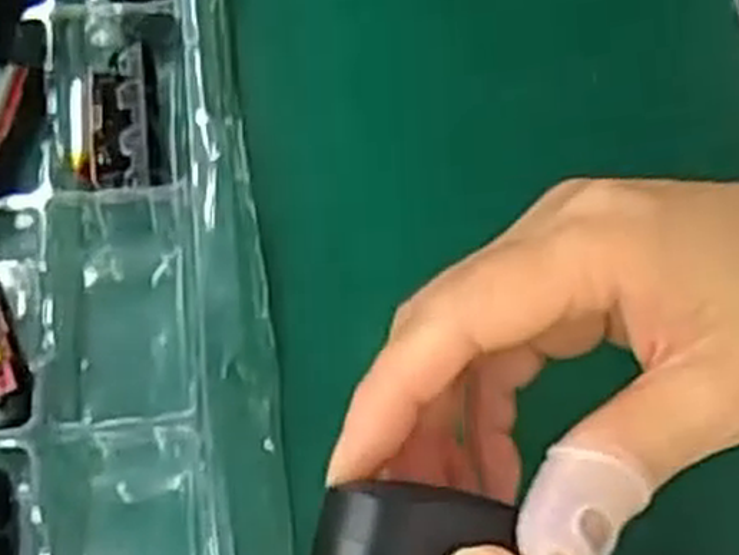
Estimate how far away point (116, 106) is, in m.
0.356
